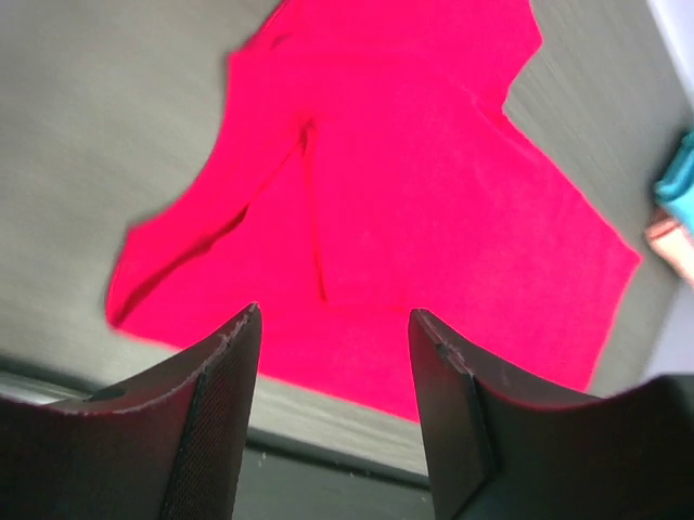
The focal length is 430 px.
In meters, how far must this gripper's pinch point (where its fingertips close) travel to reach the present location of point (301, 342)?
0.230

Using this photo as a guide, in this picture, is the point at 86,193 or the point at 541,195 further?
the point at 541,195

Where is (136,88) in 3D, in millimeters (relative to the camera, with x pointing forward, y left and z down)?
(277, 139, -115)

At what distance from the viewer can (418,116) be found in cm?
39.5

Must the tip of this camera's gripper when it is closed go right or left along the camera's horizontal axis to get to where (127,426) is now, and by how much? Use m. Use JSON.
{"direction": "left", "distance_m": 0.025}

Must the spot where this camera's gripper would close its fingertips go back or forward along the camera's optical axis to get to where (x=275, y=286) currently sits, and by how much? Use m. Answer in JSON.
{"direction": "forward", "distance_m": 0.199}

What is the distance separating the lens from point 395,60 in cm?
37.1

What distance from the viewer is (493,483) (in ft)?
0.233

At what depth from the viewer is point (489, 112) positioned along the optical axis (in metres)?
0.443

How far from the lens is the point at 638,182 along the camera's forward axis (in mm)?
631

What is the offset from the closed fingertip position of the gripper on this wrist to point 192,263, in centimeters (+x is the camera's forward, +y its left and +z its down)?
(16.1, 11.0, -1.7)

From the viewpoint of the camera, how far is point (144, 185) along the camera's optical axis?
289 millimetres

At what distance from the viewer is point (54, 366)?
0.278m

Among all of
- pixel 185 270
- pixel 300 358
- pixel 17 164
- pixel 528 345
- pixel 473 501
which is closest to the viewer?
pixel 473 501

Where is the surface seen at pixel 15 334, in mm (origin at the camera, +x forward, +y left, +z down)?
(265, 209, 45)

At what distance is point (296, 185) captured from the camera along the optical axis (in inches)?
13.53

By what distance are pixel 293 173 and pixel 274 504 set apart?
29.5 cm

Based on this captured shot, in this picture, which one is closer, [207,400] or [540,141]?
[207,400]

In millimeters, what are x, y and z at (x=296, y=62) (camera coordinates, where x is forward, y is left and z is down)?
(327, 40, -155)

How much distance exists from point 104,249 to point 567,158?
1.701ft

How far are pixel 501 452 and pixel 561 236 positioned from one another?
0.546m

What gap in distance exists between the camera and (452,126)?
41.9 centimetres

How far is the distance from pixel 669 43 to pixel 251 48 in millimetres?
646

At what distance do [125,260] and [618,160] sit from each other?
0.630 m

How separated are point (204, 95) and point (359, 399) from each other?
11.78 inches

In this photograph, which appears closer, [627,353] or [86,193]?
[86,193]

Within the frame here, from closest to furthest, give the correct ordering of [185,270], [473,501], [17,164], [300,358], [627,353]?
[473,501] → [17,164] → [185,270] → [300,358] → [627,353]
